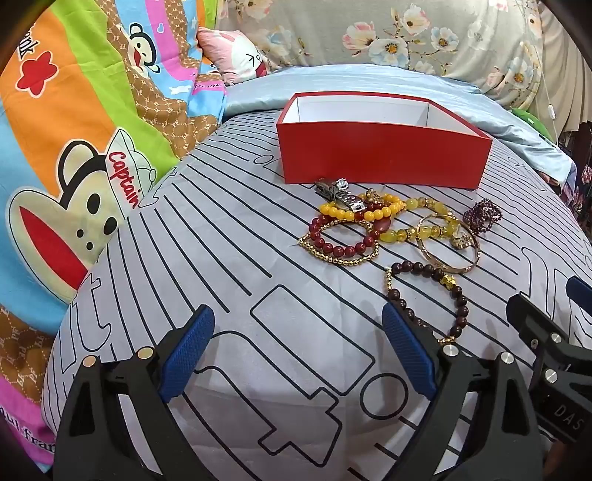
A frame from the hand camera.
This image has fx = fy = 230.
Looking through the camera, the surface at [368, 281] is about 141 mm away.
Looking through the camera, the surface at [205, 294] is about 146 mm away.
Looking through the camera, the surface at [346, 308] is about 130 mm away.
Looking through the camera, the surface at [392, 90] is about 482 mm away.
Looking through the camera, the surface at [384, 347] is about 109 mm away.
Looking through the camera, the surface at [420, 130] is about 166 mm away.
